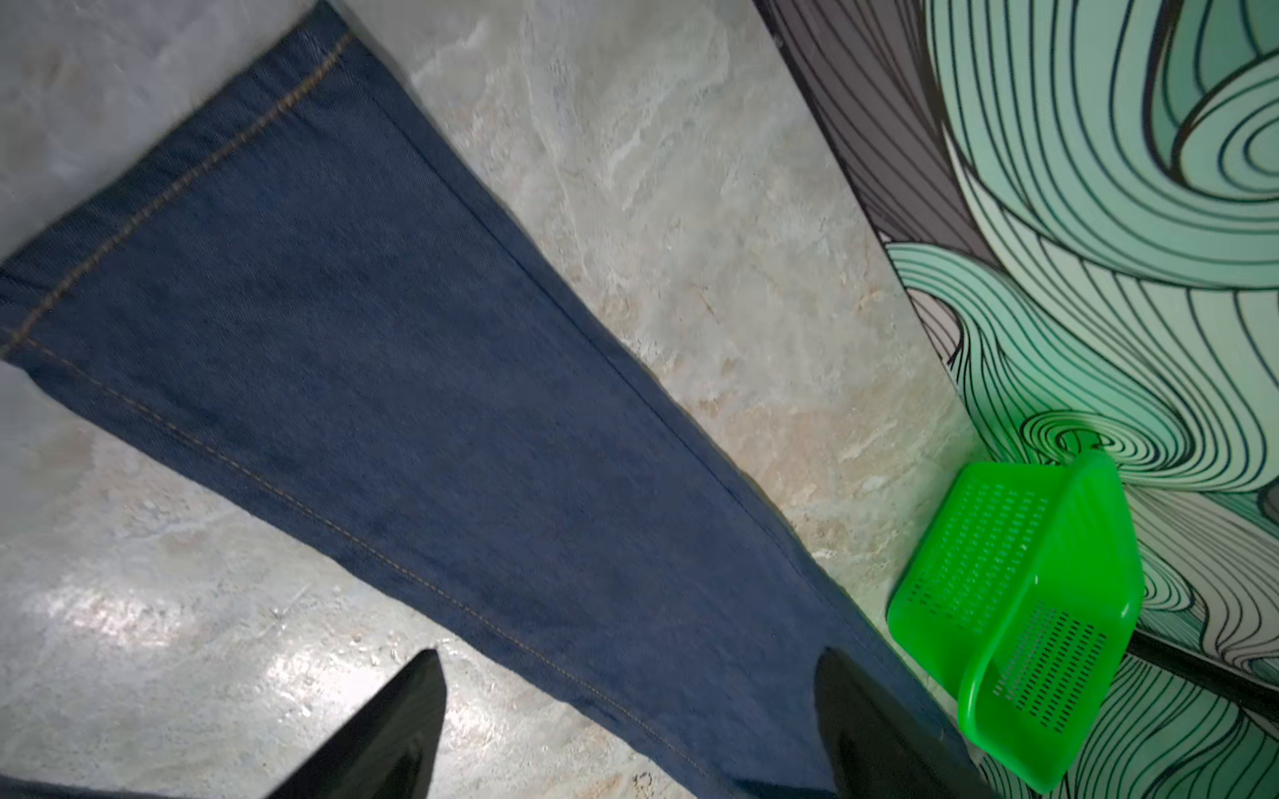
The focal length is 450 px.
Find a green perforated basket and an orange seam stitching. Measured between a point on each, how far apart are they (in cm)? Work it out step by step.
Green perforated basket: at (1023, 642), depth ≈ 59.8 cm
Orange seam stitching: at (313, 78), depth ≈ 17.5 cm
Offset in the image plane ≈ 76.9 cm
Depth offset = 59.8 − 17.5 = 42.3 cm
Straight-line distance = √(offset in the image plane² + depth offset²) = √(76.9² + 42.3²) = 87.8 cm
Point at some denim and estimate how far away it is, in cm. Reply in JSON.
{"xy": [295, 309], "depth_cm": 18.6}
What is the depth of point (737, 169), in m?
0.276
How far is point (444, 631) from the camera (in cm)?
24.3
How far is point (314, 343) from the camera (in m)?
0.191
